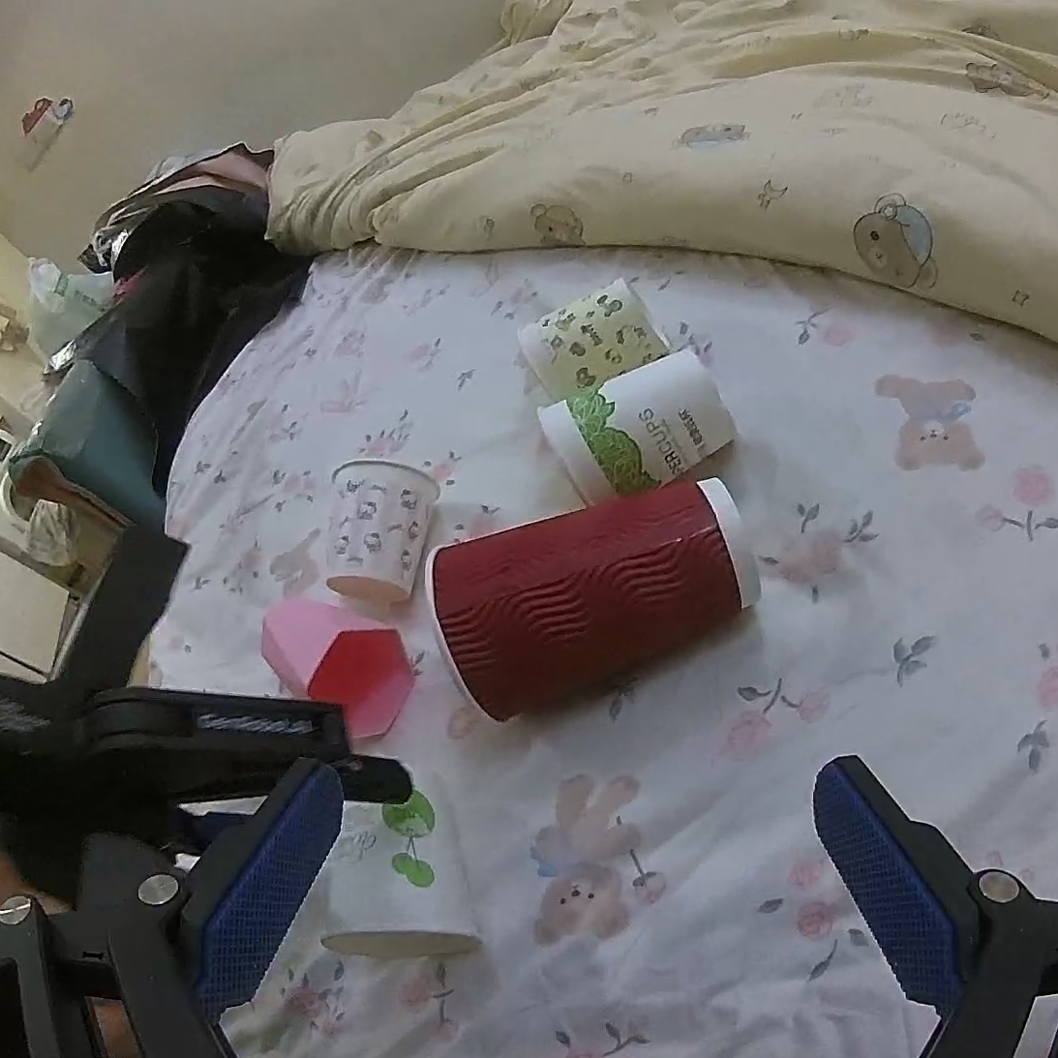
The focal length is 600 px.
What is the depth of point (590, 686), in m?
0.278
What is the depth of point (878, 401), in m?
0.263
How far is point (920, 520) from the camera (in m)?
0.232
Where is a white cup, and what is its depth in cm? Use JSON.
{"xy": [388, 500], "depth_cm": 33.0}
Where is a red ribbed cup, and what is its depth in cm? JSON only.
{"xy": [544, 610], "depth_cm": 23.1}
